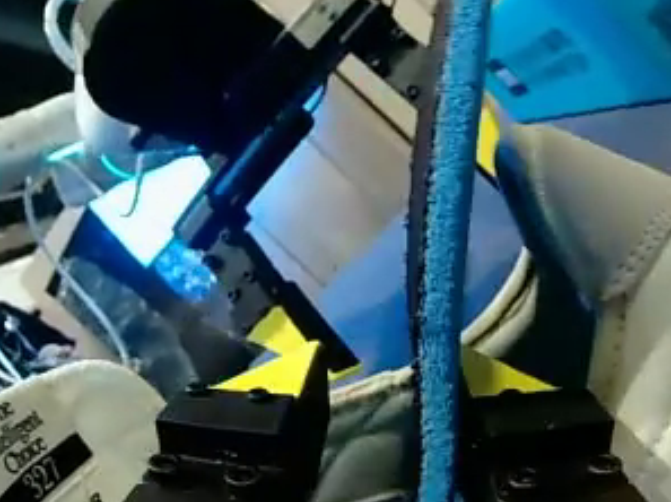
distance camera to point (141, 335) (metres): 2.4
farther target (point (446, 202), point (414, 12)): point (414, 12)
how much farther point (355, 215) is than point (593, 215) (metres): 1.9
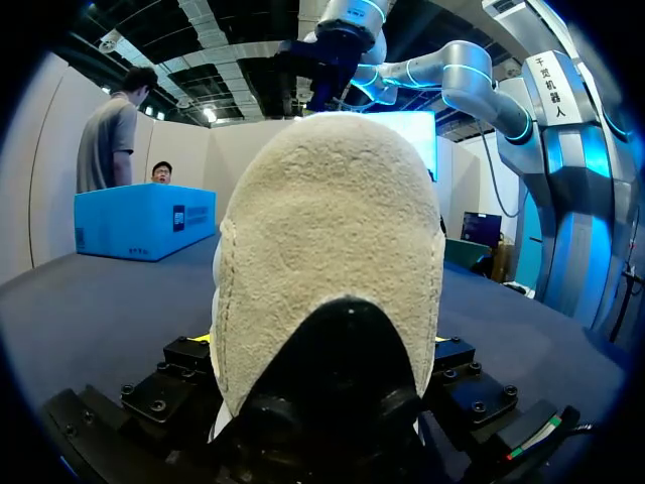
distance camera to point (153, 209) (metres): 0.3
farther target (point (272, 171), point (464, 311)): point (464, 311)
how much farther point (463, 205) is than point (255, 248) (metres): 2.2
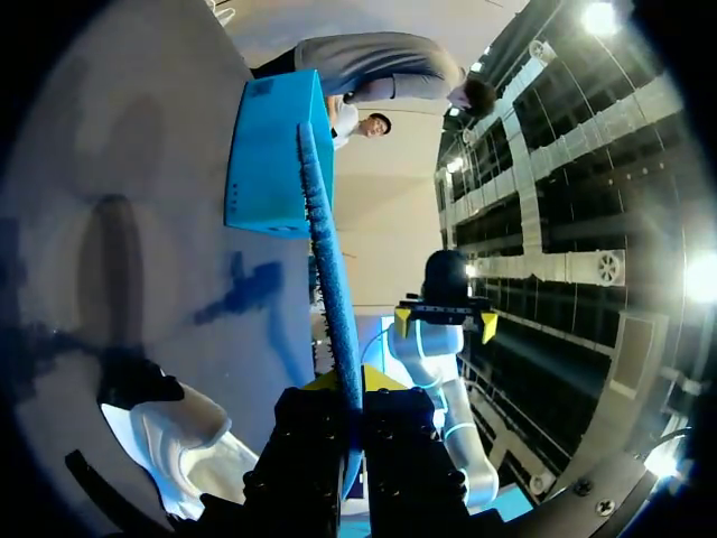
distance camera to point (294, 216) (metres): 0.3
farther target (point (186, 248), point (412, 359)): point (412, 359)
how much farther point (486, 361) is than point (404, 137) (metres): 3.1
